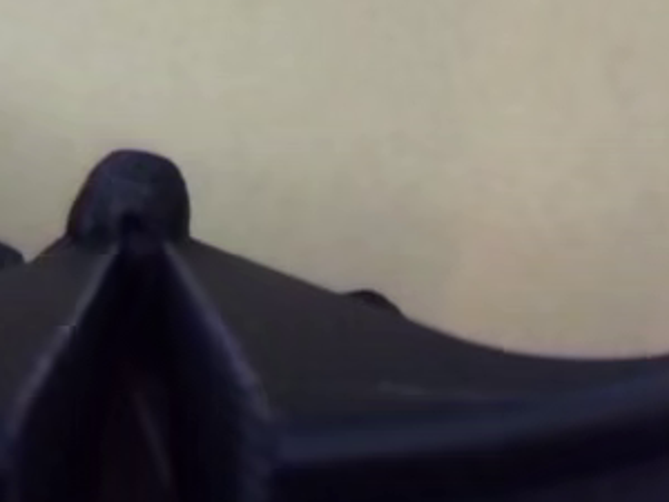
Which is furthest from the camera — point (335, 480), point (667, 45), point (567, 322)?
point (667, 45)

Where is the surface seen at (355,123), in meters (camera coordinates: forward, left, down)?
(0.340, -0.010, -0.056)

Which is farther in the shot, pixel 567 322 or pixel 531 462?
pixel 567 322

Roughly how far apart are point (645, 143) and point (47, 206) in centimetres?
27.5

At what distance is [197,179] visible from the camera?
32.9cm

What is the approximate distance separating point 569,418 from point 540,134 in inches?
12.21

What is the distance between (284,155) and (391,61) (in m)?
0.068

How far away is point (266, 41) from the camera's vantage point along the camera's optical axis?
1.155ft

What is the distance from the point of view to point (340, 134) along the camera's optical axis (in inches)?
13.28

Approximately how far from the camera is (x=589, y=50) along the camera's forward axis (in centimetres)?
35.3

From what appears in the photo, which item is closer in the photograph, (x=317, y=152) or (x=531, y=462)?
(x=531, y=462)

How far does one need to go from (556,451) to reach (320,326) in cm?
2.8

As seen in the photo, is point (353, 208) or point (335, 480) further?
point (353, 208)

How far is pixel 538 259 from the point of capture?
321 mm

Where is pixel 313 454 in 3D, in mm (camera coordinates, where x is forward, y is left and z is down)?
(41, 1, 11)

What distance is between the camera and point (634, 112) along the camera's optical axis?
1.128ft

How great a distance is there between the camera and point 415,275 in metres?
0.319

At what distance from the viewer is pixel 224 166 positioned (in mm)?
331

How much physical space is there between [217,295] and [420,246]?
0.252 meters

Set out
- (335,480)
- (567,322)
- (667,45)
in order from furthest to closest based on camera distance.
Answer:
(667,45)
(567,322)
(335,480)

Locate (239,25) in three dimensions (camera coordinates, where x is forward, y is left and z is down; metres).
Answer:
(0.354, 0.044, -0.108)

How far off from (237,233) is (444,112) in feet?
0.352

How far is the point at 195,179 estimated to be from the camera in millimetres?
329
